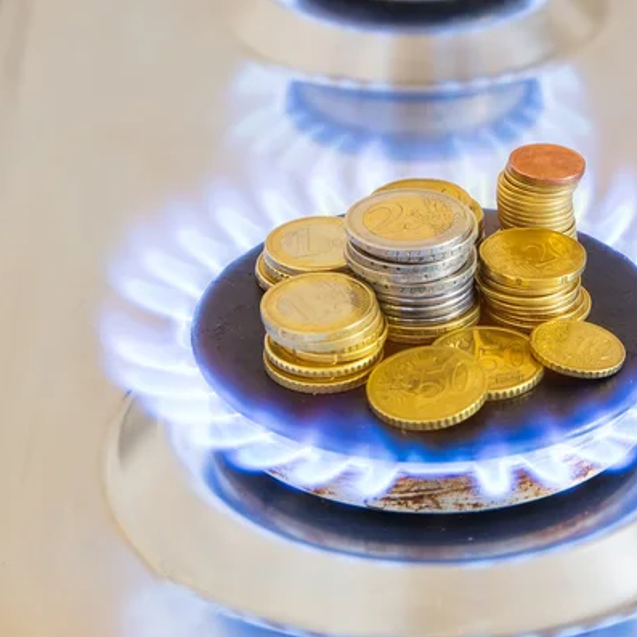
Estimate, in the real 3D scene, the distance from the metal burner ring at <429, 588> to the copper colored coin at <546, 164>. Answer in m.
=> 0.103 m
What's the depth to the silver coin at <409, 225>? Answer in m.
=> 0.429 m
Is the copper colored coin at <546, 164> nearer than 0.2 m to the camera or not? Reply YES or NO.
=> NO
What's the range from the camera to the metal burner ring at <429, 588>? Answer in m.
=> 0.401 m
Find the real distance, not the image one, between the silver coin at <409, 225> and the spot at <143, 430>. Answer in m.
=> 0.069 m
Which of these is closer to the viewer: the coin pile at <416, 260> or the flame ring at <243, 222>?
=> The coin pile
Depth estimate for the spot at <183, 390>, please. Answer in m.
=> 0.437 m
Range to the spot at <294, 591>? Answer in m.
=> 0.400 m
